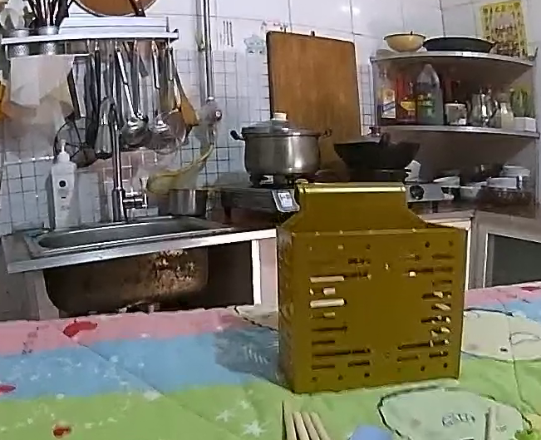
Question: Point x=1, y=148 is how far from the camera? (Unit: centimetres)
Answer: 149.1 cm

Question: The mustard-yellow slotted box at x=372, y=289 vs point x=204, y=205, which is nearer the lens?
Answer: the mustard-yellow slotted box at x=372, y=289

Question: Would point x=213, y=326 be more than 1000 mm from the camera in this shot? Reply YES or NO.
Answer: NO

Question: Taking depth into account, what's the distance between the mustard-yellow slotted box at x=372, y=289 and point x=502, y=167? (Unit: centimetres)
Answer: 205.1 cm

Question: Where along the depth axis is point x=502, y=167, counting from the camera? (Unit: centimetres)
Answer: 217.7 cm

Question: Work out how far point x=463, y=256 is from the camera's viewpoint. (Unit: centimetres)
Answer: 41.3 cm

